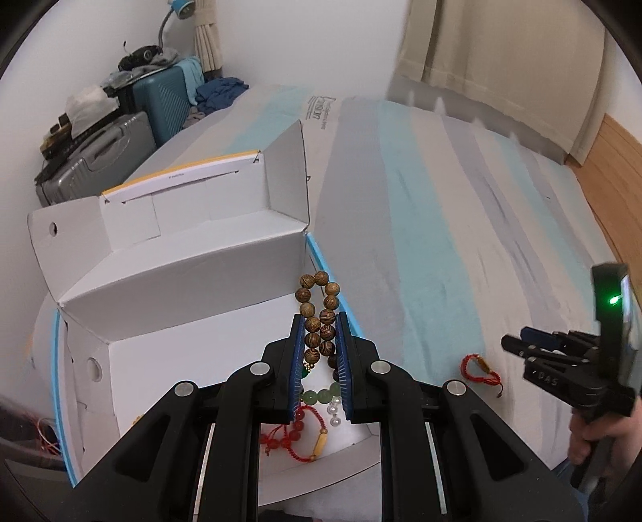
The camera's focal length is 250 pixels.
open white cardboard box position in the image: (193, 321)
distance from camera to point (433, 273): 0.392 m
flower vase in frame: 0
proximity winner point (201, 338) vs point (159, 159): point (201, 338)
